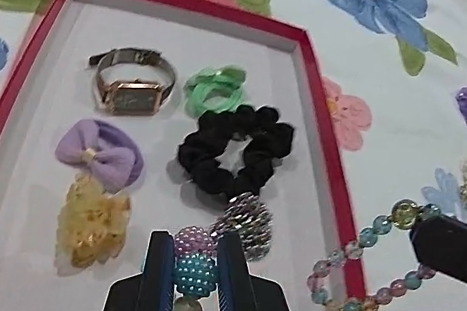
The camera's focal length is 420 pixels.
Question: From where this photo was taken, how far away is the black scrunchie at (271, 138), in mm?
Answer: approx. 264 mm

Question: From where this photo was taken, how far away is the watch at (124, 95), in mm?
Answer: approx. 268 mm

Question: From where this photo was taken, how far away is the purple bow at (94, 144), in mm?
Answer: approx. 240 mm

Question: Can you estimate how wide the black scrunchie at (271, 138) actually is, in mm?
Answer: approx. 59 mm

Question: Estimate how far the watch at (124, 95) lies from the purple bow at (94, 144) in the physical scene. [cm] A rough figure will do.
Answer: approx. 4 cm

